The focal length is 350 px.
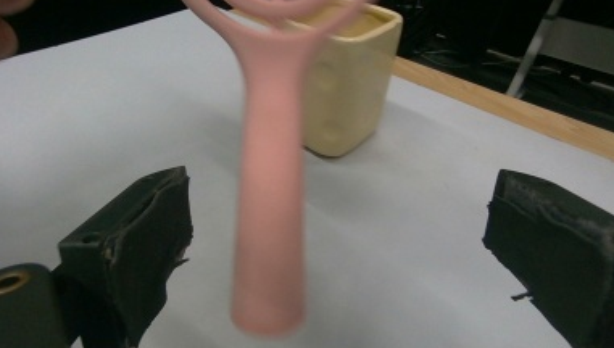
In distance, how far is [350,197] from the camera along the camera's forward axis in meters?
0.279

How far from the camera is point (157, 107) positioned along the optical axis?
35.7 cm

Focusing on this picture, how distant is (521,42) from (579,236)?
170.8cm

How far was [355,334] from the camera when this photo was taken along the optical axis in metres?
0.201

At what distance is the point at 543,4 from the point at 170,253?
1704mm

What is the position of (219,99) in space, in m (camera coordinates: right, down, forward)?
(-0.094, -0.081, 0.374)

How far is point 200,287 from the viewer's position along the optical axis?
0.217 meters

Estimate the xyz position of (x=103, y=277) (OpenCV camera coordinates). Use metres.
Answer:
(-0.036, 0.018, 0.061)

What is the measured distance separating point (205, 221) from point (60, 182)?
0.421 ft

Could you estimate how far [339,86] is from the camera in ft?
0.834

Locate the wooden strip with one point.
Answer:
(508, 111)

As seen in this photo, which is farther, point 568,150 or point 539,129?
point 539,129

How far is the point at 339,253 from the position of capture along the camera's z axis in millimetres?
240

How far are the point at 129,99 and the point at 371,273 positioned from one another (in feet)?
0.998

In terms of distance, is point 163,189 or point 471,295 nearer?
point 163,189

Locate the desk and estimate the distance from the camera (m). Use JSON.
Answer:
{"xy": [82, 111], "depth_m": 0.347}

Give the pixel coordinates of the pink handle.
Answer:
(273, 198)

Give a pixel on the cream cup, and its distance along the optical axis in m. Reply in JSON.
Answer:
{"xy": [348, 87], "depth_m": 0.258}

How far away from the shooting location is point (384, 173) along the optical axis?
302mm

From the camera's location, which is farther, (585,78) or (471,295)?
(585,78)

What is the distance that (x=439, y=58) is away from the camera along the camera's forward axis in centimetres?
185.6
